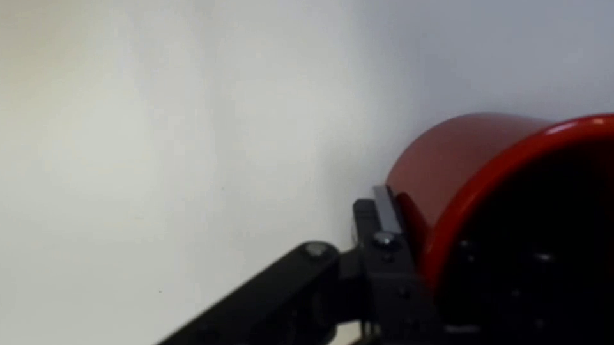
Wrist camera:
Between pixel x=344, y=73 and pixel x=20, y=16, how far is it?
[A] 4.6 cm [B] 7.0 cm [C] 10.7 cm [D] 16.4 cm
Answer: D
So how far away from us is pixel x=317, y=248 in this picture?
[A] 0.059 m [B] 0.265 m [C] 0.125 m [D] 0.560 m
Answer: C
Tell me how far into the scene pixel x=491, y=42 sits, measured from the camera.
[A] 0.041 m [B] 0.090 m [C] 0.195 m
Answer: C
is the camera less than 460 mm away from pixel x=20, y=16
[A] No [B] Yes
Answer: B
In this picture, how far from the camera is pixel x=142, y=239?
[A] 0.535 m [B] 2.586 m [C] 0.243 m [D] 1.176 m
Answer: C
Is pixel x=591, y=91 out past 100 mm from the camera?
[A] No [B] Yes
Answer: B
